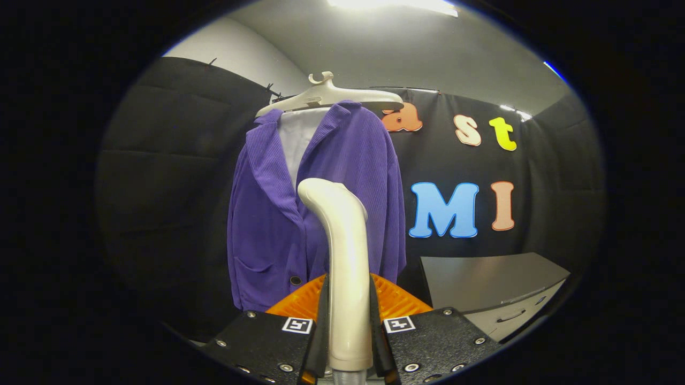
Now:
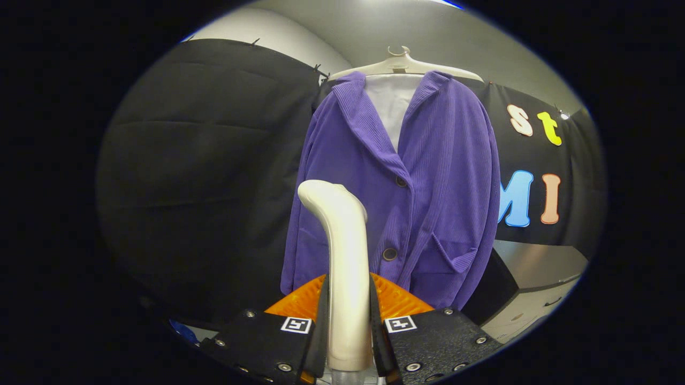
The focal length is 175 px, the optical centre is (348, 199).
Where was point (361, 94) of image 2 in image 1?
[271, 138]
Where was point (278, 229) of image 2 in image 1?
hidden
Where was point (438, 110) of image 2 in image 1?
[334, 150]
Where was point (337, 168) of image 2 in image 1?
[253, 209]
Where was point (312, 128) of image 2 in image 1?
[238, 169]
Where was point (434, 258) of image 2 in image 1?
hidden
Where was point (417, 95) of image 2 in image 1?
[316, 135]
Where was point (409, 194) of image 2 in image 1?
[302, 235]
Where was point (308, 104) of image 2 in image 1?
hidden
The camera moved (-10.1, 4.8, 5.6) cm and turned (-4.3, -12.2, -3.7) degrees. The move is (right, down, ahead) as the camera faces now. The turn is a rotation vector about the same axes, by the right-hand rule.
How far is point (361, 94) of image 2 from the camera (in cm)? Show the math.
Match in image 1: (271, 138)
Lens distortion: too large to triangulate
Depth by eye ≈ 27.0 cm
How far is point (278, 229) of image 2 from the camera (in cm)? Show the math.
Match in image 1: hidden, so can't triangulate
Depth by eye ≈ 84.2 cm
